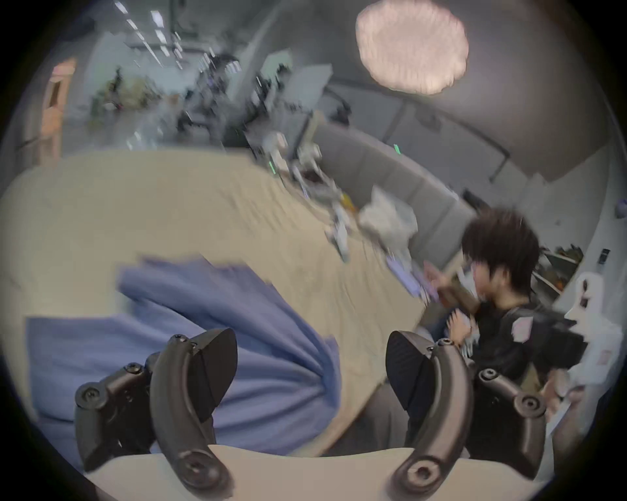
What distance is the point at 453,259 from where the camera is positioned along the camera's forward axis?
685 millimetres

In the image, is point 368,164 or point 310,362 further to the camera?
point 368,164

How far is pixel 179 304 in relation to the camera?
21.2cm

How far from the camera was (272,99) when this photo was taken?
1911 millimetres

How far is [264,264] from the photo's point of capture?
377 millimetres

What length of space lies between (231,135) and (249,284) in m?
2.634

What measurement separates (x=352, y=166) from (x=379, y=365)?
936mm

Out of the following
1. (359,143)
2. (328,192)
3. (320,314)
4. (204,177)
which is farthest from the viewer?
(359,143)

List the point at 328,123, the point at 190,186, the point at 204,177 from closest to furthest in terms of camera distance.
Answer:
1. the point at 190,186
2. the point at 204,177
3. the point at 328,123

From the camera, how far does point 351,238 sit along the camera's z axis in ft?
2.220

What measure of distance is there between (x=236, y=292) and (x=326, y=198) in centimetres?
61.2

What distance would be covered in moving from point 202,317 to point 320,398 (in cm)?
20.1

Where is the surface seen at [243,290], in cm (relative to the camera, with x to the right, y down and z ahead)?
(-11.7, 6.4, 28.8)

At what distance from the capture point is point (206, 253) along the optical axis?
0.324 metres

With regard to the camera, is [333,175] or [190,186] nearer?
[190,186]

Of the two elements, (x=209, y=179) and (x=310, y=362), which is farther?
(x=209, y=179)

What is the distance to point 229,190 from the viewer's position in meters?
0.545

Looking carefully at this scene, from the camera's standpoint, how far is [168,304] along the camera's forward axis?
20.5cm

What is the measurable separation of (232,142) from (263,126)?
1.695 m

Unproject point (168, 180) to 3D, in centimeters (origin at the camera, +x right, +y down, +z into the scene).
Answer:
(-44.9, -21.9, 42.9)

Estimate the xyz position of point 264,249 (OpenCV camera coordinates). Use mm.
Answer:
(-113, -4, 413)

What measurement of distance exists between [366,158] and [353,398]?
993 mm

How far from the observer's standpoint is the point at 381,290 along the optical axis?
504mm
